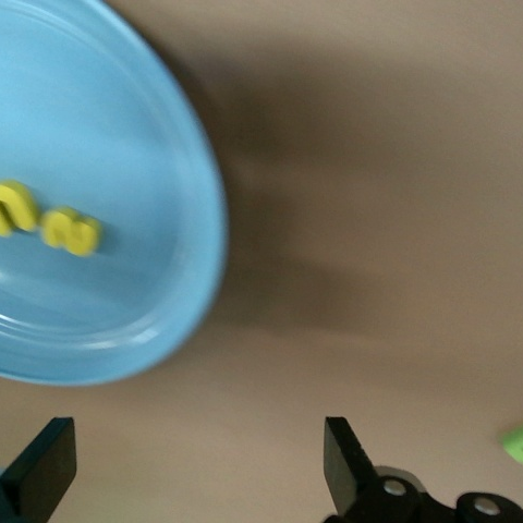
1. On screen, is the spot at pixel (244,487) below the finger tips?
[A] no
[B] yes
B
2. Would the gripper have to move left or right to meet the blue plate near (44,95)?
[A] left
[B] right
A
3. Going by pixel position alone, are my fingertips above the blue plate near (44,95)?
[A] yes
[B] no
B
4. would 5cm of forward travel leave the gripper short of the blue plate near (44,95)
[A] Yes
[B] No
B
